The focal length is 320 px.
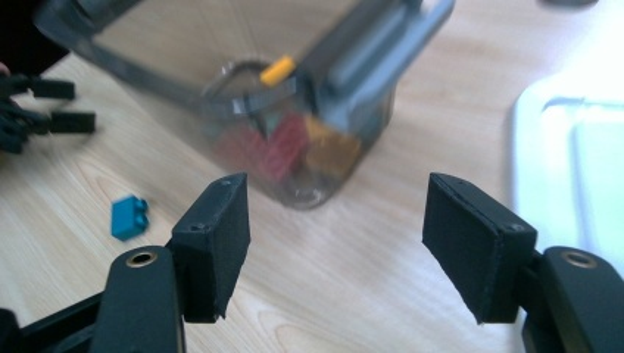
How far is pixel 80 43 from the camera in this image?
17.8 centimetres

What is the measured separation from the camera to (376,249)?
0.687 ft

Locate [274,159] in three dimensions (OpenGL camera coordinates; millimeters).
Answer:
(-19, 9, -166)

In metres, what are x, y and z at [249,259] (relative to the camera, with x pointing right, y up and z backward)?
(-0.043, -0.059, -0.225)

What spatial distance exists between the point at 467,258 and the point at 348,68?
0.312 ft

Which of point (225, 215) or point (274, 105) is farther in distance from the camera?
point (274, 105)

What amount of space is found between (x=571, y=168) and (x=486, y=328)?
0.119 m

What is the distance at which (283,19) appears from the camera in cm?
29.5

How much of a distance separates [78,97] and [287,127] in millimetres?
379

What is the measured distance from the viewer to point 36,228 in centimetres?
28.7

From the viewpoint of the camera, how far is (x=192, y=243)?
68mm

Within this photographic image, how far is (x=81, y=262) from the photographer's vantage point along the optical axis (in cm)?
25.6

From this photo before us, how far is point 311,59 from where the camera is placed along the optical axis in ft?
0.413

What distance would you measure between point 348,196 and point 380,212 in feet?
0.088

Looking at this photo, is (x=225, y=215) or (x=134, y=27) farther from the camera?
(x=134, y=27)

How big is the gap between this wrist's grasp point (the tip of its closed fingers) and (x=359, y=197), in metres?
0.123

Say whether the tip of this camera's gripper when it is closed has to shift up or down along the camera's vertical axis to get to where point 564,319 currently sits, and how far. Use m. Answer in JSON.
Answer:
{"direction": "down", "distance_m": 0.017}

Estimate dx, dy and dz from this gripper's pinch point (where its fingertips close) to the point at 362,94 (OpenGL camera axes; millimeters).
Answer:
(11, 38, -11)

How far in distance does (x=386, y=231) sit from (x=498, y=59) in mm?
190

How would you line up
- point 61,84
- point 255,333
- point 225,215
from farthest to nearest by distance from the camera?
point 61,84
point 255,333
point 225,215

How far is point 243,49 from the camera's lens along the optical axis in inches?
13.88

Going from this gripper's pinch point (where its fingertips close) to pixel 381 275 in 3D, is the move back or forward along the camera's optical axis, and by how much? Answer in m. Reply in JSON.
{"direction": "forward", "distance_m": 0.087}

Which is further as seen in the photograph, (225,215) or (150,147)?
(150,147)

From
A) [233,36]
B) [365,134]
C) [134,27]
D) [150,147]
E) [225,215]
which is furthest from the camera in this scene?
[233,36]

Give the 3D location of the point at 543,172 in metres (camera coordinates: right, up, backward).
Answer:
(0.150, 0.002, -0.205)

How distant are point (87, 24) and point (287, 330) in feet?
0.885

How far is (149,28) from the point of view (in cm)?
28.4
